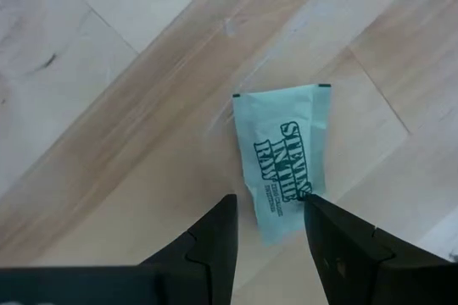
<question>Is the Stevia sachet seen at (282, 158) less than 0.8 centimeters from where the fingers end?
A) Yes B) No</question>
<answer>B)</answer>
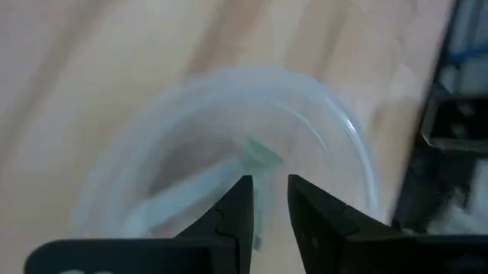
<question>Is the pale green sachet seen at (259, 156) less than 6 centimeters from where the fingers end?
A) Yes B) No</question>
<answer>A)</answer>
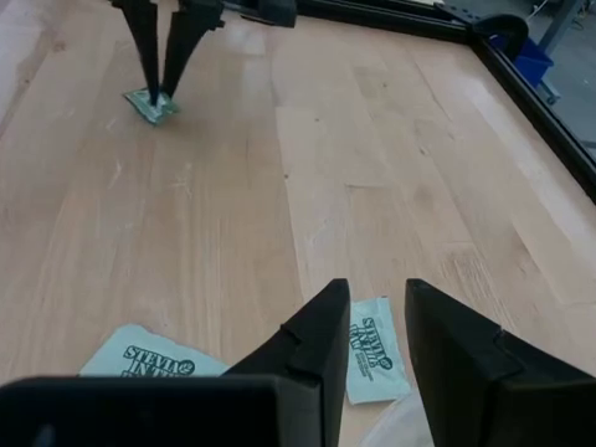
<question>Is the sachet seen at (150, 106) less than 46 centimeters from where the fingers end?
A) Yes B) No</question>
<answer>A)</answer>
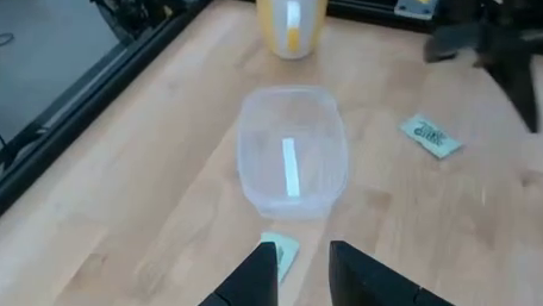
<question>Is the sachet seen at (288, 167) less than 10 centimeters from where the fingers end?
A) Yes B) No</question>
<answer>B)</answer>
